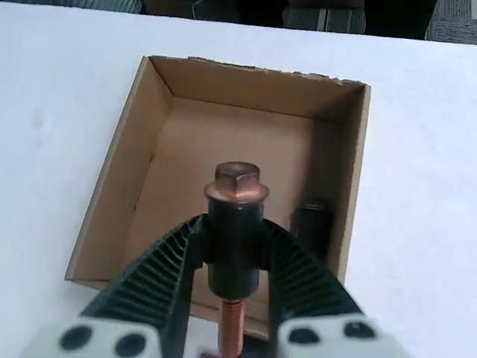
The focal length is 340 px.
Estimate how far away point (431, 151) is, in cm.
24.0
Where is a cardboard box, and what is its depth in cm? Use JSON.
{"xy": [196, 113], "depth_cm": 27.2}
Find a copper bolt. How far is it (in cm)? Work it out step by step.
Location: (232, 309)
Edge pixels: (218, 328), (242, 329)
Size in pixels = sqrt((242 - 218)^2 + (329 - 328)^2) = 24 px
Real size: about 1.0 cm
Distance = focal length * real size / size in pixels = 340 * 1.0 / 24 = 14.2 cm
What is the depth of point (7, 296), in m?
0.249
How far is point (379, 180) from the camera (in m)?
0.238
